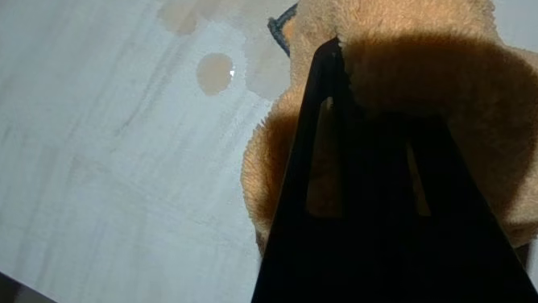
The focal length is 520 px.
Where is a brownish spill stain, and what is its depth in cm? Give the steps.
Pixel: (216, 70)
Opposite edges: (215, 53), (215, 94)
Apparent size = 94 − 53 = 41 px
Actual size ≈ 2.1 cm
Distance = focal length × actual size / apparent size = 520 × 2.1 / 41 = 26.6 cm
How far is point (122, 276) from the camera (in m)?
0.26
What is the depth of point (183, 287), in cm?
25.5
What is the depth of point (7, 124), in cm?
27.1
